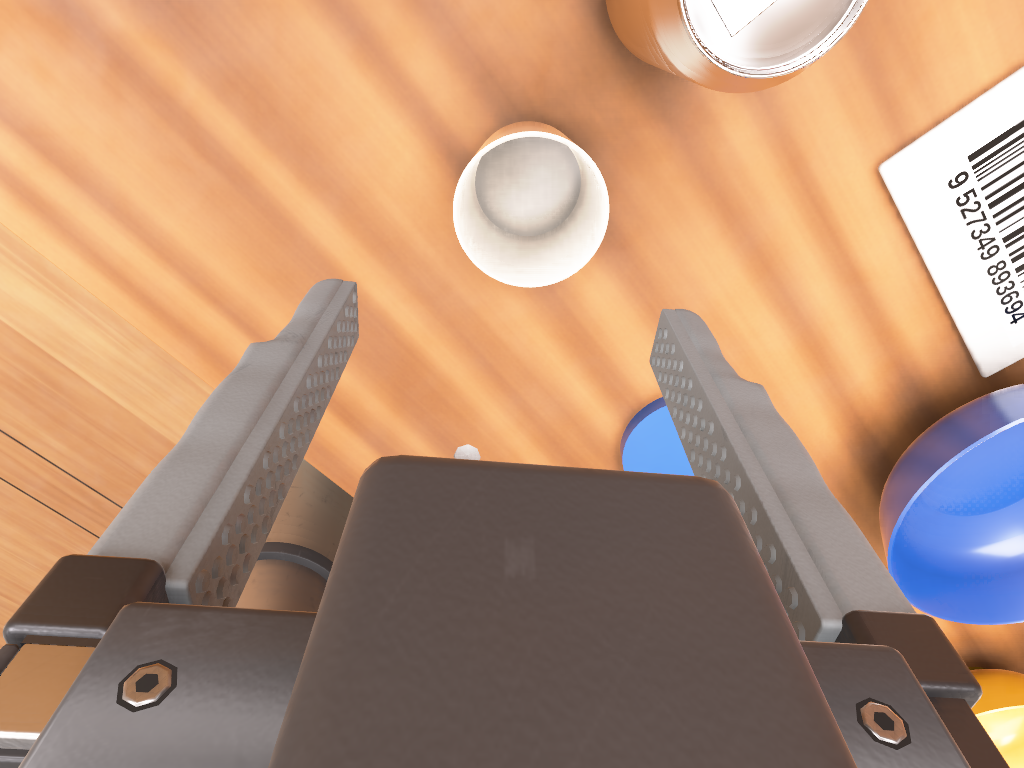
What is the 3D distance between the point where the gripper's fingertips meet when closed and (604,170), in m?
0.174

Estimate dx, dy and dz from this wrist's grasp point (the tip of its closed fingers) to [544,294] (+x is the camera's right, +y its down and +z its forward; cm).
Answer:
(1.9, -3.3, 17.6)

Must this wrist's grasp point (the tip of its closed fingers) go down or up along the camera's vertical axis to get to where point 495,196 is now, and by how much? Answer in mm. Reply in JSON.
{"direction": "up", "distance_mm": 77}

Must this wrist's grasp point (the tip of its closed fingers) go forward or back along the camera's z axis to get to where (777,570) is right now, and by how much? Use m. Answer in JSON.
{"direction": "back", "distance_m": 0.075}

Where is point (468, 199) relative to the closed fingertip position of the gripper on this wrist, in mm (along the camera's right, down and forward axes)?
(-19, -69, 117)

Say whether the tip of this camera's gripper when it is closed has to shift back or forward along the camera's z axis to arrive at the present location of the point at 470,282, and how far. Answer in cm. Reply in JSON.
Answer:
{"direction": "forward", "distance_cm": 17.2}

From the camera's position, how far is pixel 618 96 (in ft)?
0.953

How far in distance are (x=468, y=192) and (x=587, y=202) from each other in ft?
0.184

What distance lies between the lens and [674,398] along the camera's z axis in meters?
0.146

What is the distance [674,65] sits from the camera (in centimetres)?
19.2

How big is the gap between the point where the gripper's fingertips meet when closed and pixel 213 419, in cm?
8.4

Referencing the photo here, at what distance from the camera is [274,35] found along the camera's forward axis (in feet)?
0.908

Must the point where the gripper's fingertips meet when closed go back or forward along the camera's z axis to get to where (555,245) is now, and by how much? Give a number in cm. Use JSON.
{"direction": "forward", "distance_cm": 13.2}

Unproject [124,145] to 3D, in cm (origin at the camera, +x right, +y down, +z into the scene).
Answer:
(-19.0, -11.7, 30.1)

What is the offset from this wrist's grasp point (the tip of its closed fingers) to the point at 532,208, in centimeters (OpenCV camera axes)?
(1.1, -7.2, 14.1)

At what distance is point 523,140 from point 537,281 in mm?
72

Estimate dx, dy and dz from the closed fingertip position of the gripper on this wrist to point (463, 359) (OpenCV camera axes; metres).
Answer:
(-0.028, 0.002, 0.197)

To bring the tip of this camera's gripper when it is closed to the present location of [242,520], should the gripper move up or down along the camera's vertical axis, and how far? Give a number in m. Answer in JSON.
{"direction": "down", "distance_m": 0.037}

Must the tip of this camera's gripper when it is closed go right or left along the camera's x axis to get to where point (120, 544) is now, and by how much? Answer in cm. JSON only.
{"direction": "left", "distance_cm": 5.0}

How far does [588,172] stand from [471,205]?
0.187 feet
